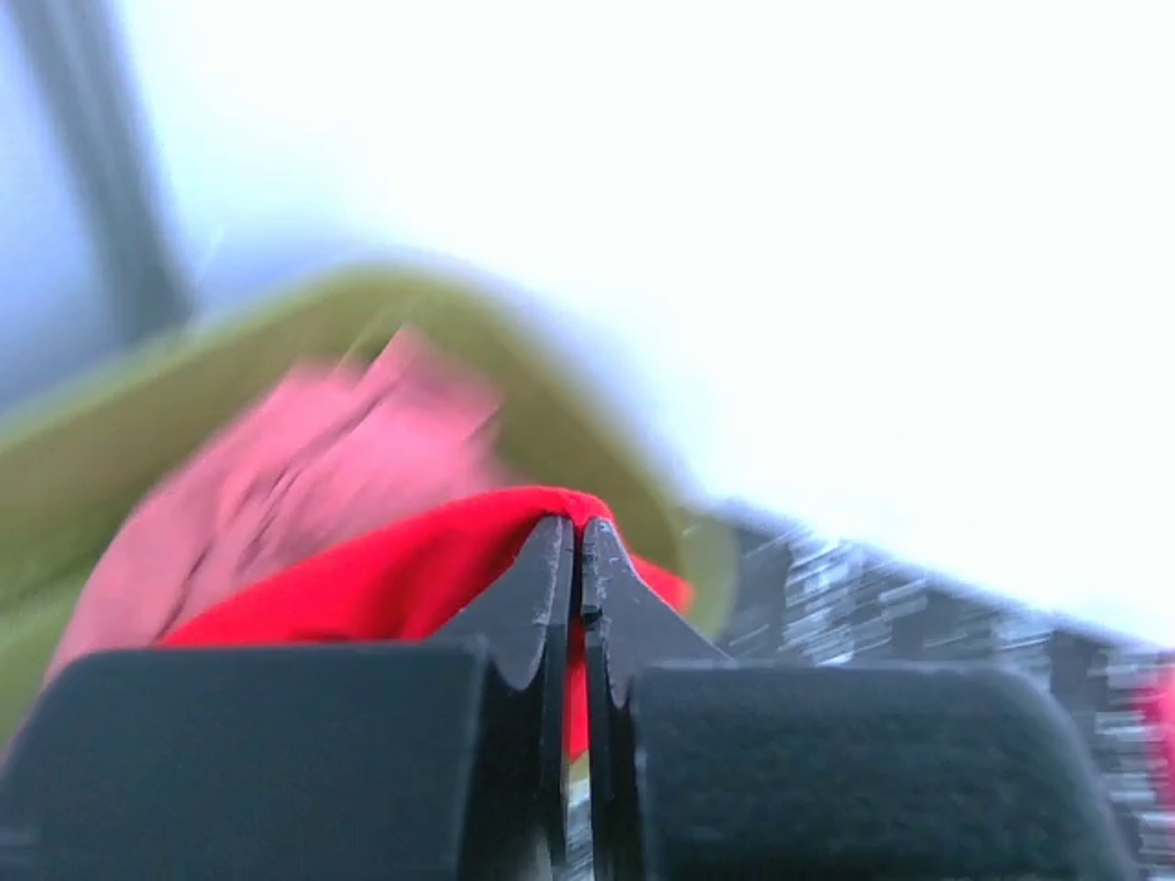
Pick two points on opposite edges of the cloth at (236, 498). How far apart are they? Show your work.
Real span ≈ 22.8 cm
Edges: (99, 561), (485, 385)
Apparent span = √((485 - 99)² + (561 - 385)²) = 424 px
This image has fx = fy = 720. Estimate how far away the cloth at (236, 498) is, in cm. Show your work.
Depth = focal length · real span / apparent span = 720 · 22.8 / 424 = 38.7 cm
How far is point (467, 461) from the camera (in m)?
0.428
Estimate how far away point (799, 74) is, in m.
0.277
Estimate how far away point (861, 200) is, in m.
0.321
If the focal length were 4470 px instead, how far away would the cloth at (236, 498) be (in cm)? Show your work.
Depth = focal length · real span / apparent span = 4470 · 22.8 / 424 = 240.4 cm
